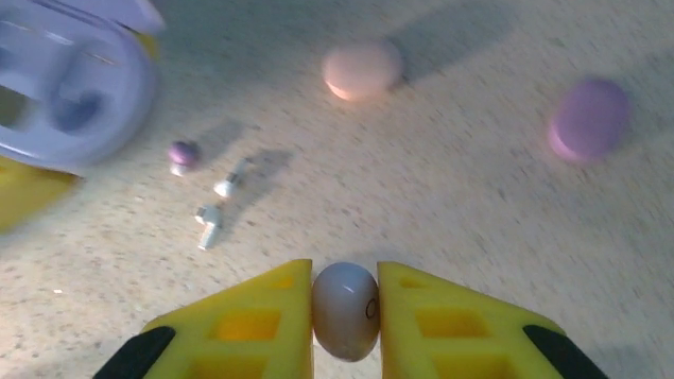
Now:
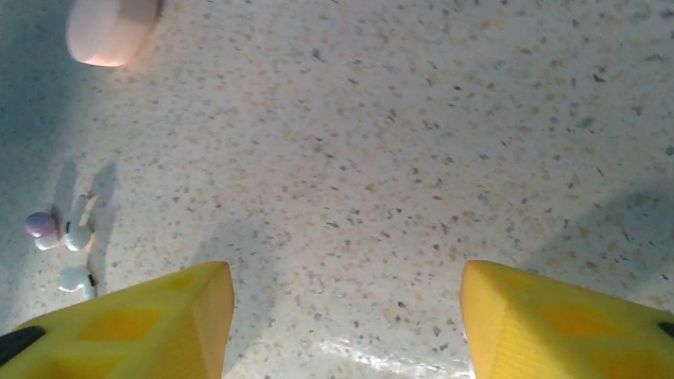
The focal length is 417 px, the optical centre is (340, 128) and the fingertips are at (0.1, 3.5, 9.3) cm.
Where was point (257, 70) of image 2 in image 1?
[455, 175]
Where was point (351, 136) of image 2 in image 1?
[504, 249]
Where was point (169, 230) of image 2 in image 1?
[327, 228]
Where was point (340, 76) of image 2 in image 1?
[510, 214]
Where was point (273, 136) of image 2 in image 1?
[451, 219]
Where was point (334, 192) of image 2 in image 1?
[479, 272]
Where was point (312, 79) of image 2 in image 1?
[492, 204]
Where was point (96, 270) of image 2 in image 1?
[225, 217]
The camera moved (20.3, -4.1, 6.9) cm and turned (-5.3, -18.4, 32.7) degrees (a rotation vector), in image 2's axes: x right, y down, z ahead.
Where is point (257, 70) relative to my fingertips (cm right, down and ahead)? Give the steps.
Match in image 1: (455, 175)
Lens distortion: small
With the camera's turn undone = (455, 175) rotated by (5.3, 18.4, -32.7) degrees = (609, 20)
Shift in x = 609 - 257 = 352 px
Pixels from centre = 609 - 340 = 269 px
Depth = (focal length * move right - pixels from centre * move ahead) / shift = (417 * 20.3 - 269 * 6.9) / 352 = (8465.1 - 1856.1) / 352 = 6609 / 352 = 18.8 cm
Right of the camera = (x - centre x) * depth / focal length = (257 - 340) * 18.8 / 417 = -3.7 cm
Down from the camera = (y - centre y) * depth / focal length = (70 - 128) * 18.8 / 417 = -2.6 cm
Offset = (right, down, depth) - fingertips = (-3.7, -2.6, 18.8) - (0.1, 3.5, 9.3) = (-3.8, -6.1, 9.5) cm
Would the fingertips close on that exact spot? no
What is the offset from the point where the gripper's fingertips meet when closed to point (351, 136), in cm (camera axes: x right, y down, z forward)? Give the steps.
Match in image 1: (504, 249)
Lens distortion: small
With the camera's turn undone = (504, 249) rotated by (5.3, 18.4, -32.7) degrees = (719, 60)
Shift in x = 719 - 351 = 368 px
Pixels from centre = 719 - 340 = 379 px
Depth = (focal length * move right - pixels from centre * move ahead) / shift = (417 * 20.3 - 379 * 6.9) / 368 = (8465.1 - 2615.1) / 368 = 5850 / 368 = 15.9 cm
Right of the camera = (x - centre x) * depth / focal length = (351 - 340) * 15.9 / 417 = 0.4 cm
Down from the camera = (y - centre y) * depth / focal length = (136 - 128) * 15.9 / 417 = 0.3 cm
Offset = (right, down, depth) - fingertips = (0.4, 0.3, 15.9) - (0.1, 3.5, 9.3) = (0.3, -3.2, 6.6) cm
Would the fingertips close on that exact spot? no
